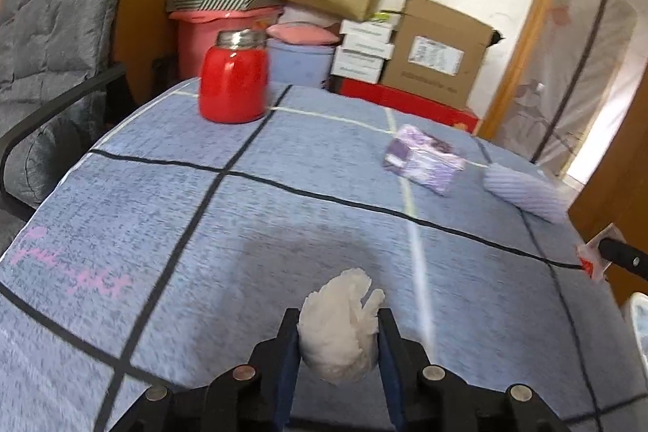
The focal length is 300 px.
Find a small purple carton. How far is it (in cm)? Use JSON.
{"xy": [417, 155], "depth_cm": 26.3}
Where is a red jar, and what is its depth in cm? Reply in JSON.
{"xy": [235, 69], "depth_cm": 25.7}
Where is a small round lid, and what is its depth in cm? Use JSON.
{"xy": [230, 39], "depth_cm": 24.2}
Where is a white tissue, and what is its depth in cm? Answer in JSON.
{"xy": [534, 195], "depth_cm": 29.0}
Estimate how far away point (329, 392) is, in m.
0.126
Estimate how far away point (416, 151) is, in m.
0.262
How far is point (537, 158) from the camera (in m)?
1.178
